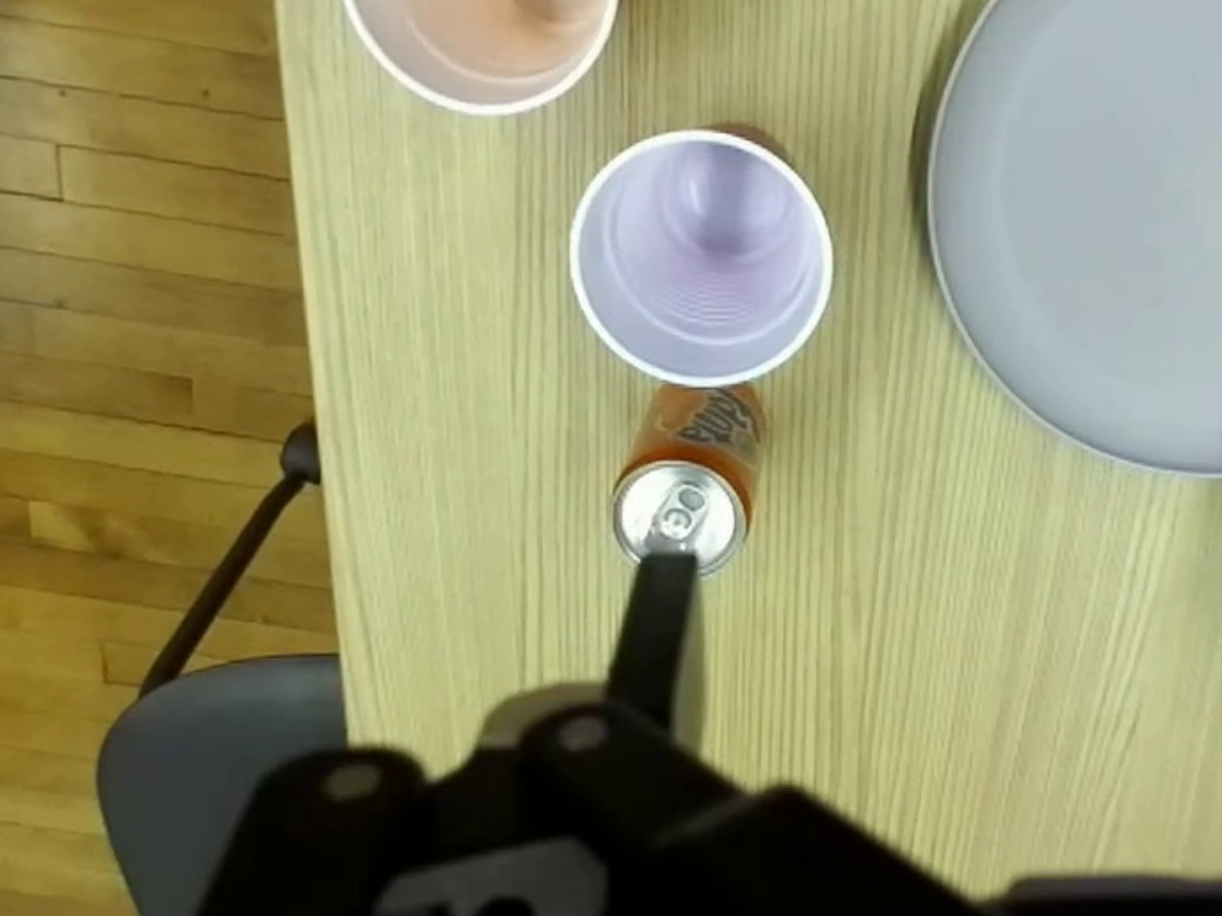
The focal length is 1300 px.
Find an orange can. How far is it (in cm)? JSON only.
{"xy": [691, 472], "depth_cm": 51.2}
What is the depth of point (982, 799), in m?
0.68
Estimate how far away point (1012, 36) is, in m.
0.53
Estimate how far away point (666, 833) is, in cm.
9.8
